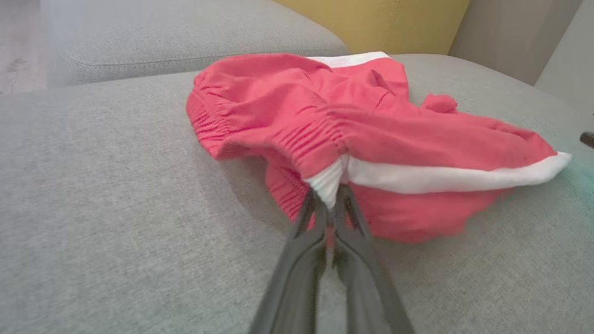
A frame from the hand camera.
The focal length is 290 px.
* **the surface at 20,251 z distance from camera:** 5.7 inches.
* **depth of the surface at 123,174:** 7.5 inches.
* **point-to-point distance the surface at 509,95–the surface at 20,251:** 20.9 inches.
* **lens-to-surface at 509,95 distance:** 15.6 inches.
